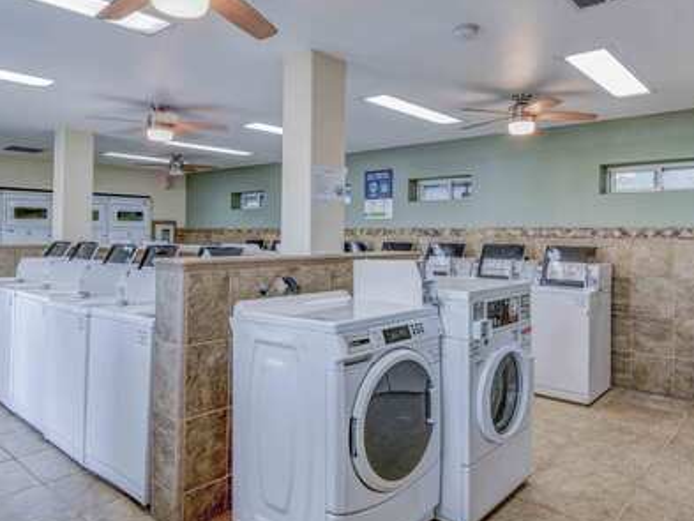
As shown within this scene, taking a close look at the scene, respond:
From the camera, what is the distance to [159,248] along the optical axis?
11.4 feet

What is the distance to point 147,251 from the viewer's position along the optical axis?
3.38m

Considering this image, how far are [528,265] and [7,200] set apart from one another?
7.77m

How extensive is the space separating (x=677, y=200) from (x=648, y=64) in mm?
1756

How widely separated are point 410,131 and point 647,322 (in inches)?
124

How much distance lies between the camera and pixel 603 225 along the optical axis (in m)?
4.95

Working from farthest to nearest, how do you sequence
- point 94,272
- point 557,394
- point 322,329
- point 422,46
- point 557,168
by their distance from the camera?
point 557,168
point 557,394
point 94,272
point 422,46
point 322,329

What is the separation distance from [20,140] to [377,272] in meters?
6.38

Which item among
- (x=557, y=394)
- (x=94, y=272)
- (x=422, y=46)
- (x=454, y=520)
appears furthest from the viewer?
(x=557, y=394)

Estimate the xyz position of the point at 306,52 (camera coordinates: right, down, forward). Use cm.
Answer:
(-26, -139, 334)

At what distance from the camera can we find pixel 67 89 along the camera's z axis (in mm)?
4500

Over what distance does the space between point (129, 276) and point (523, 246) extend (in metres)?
3.87

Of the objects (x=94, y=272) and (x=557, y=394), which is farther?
(x=557, y=394)

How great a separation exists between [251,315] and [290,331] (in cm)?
25

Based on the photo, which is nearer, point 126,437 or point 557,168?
point 126,437

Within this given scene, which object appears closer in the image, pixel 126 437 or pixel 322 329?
pixel 322 329

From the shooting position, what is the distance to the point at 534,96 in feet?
13.7

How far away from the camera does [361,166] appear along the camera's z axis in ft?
24.3

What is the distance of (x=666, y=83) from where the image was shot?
144 inches

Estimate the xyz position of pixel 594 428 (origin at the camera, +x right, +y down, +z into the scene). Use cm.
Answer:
(185, 124, 379)

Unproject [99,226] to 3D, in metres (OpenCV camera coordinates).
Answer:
(-4.22, -0.62, 9.26)

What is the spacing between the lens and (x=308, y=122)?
337cm

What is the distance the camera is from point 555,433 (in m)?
3.69
